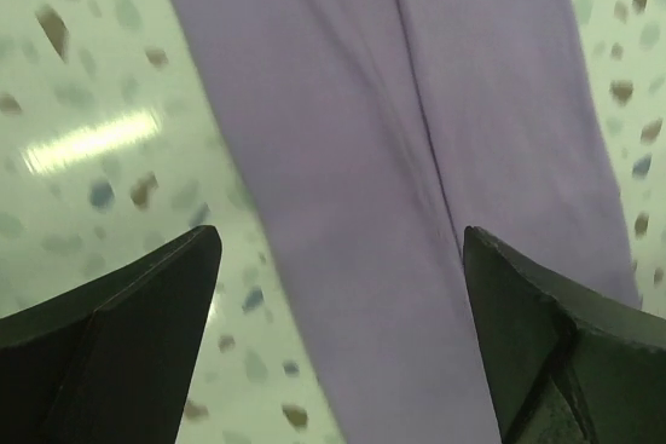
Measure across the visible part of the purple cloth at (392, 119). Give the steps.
Physical size ≈ 23.7 cm
Edge pixels: (244, 178), (578, 47)
Apparent size = √((578 - 244)² + (178 - 47)²) = 359 px
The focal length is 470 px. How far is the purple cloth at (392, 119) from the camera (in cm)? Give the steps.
Depth = focal length · physical size / apparent size = 470 · 23.7 / 359 = 31.0 cm
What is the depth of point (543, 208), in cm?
31.9
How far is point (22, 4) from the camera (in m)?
0.245
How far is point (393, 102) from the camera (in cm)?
29.3
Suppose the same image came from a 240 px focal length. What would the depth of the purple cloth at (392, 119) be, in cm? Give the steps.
Depth = focal length · physical size / apparent size = 240 · 23.7 / 359 = 15.8 cm
